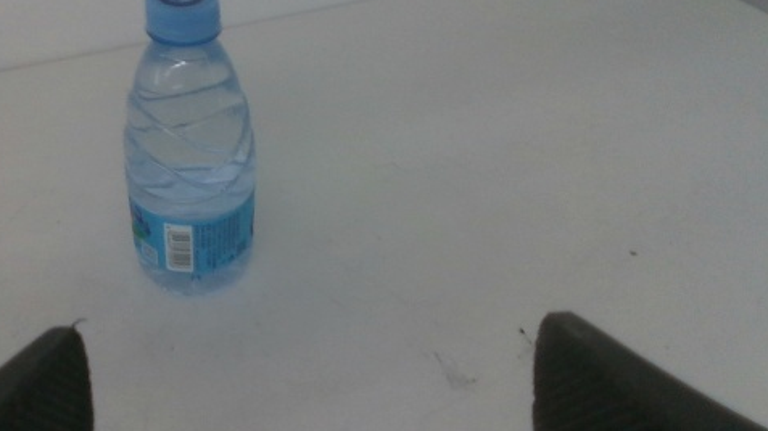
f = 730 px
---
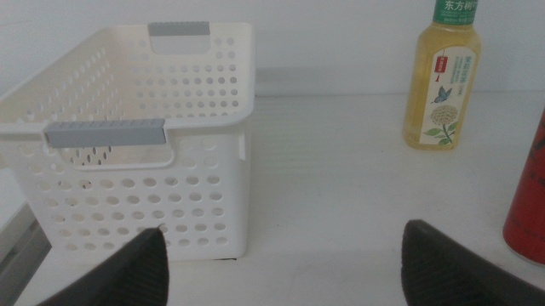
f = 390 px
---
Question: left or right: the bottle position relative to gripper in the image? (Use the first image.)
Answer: left

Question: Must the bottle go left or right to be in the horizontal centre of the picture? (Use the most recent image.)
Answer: left

